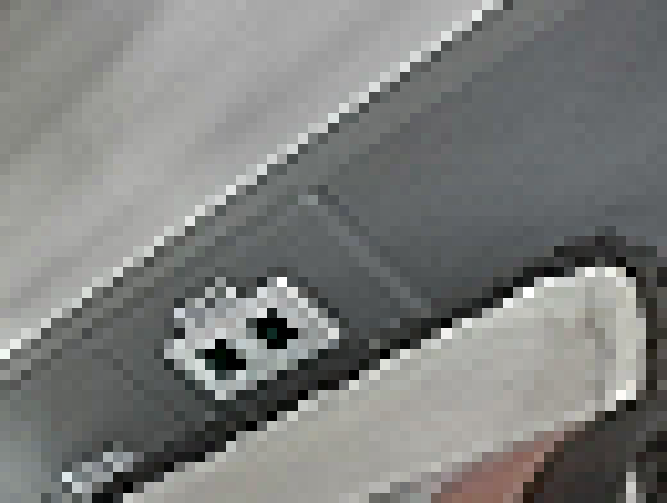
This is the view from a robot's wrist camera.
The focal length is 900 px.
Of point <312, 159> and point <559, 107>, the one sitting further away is point <312, 159>.
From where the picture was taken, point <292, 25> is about 30.1 cm away.
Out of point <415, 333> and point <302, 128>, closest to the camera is point <415, 333>.
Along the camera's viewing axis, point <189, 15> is 30.9 cm out.
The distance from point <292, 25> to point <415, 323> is 10.6 cm.
